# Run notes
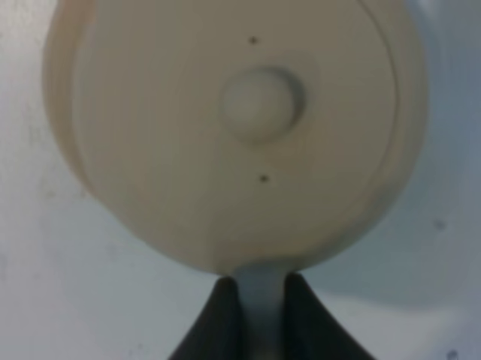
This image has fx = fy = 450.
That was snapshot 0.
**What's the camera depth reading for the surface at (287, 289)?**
Depth: 105 millimeters.

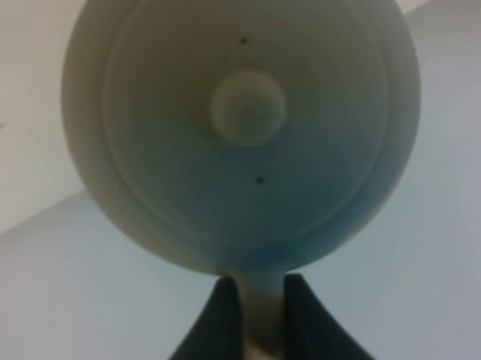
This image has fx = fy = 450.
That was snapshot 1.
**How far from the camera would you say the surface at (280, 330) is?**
Somewhere near 111 millimeters.

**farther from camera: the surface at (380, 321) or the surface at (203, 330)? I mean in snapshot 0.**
I think the surface at (380, 321).

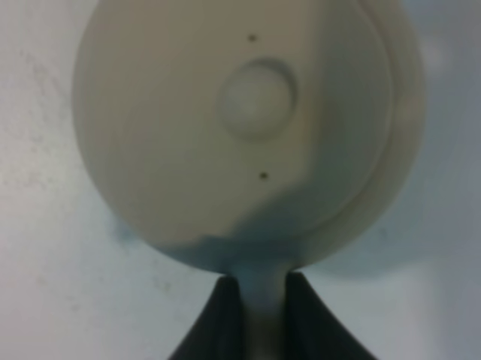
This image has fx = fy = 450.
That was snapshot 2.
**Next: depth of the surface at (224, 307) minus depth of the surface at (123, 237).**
Looks like -69 millimeters.

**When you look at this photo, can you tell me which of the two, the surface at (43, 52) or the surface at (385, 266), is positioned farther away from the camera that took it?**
Farther: the surface at (385, 266)

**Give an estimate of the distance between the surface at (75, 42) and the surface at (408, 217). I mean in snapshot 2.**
Estimated: 135 millimeters.

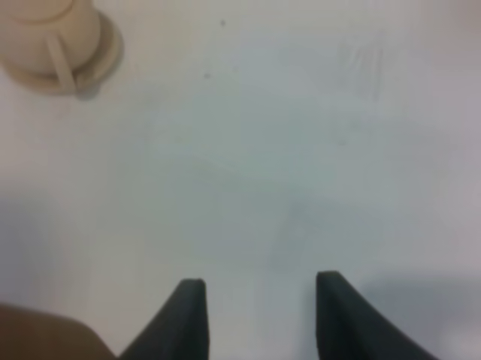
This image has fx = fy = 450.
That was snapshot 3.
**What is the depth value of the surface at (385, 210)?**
The surface at (385, 210) sits about 378 millimeters away.

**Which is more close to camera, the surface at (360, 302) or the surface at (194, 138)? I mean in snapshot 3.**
Pretty sure it's the surface at (360, 302).

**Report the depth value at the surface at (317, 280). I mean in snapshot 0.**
Around 185 millimeters.

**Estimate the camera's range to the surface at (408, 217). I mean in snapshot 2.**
Its depth is about 176 millimeters.

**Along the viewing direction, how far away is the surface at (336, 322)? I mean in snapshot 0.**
Looks like 89 millimeters.

